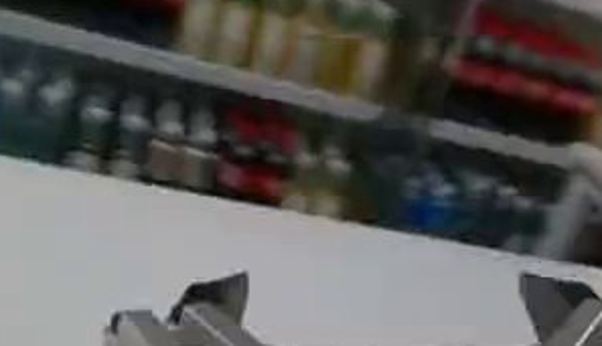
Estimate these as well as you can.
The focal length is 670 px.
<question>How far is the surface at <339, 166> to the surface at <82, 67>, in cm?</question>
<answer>My estimate is 60.1 cm.</answer>
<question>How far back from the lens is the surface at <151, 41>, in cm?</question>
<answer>128.4 cm from the camera.</answer>
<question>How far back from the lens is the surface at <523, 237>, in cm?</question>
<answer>Approximately 145.3 cm.</answer>
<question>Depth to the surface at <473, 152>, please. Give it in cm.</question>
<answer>Depth: 168.8 cm.</answer>
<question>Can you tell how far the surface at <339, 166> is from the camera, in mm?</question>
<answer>Roughly 1455 mm from the viewpoint.</answer>
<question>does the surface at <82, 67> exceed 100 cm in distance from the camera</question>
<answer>yes</answer>
